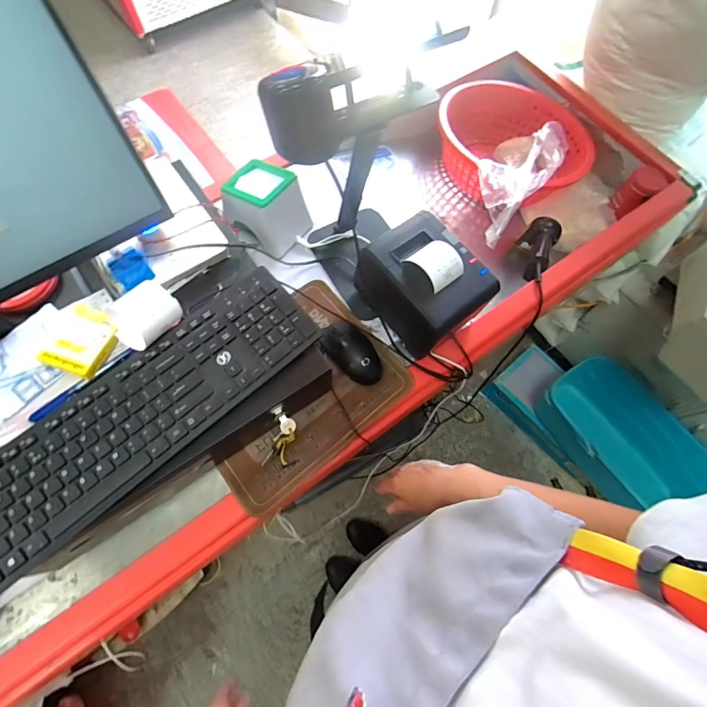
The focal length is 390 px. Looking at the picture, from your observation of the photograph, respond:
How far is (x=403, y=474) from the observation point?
536mm

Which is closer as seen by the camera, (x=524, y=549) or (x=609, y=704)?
(x=609, y=704)

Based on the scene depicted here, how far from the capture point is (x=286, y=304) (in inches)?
20.04

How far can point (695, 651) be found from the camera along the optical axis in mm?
178

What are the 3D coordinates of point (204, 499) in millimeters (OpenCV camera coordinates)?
(-208, 203, 550)

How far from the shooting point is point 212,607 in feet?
3.949

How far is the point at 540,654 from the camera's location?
20.4 centimetres

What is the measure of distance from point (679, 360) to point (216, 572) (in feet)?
4.480

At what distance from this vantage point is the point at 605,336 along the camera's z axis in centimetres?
110.9

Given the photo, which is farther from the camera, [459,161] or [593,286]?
[593,286]

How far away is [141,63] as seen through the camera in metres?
2.086

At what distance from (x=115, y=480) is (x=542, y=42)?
1.431 meters

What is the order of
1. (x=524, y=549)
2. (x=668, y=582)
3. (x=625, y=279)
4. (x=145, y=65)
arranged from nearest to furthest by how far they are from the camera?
1. (x=668, y=582)
2. (x=524, y=549)
3. (x=625, y=279)
4. (x=145, y=65)

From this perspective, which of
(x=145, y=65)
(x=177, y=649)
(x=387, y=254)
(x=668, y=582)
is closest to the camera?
(x=668, y=582)

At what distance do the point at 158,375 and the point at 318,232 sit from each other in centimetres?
38.6

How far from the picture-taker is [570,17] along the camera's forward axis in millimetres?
972

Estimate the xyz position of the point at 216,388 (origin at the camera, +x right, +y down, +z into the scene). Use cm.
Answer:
(-16.3, 4.1, 46.9)

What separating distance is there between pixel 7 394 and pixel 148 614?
80.0 centimetres

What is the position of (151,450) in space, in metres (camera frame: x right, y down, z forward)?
(-0.226, 0.108, 0.441)

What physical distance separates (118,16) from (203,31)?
16.41 inches

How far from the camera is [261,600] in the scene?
1209 mm

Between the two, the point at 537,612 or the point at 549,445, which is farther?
the point at 549,445

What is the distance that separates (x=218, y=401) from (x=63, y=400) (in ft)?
0.568
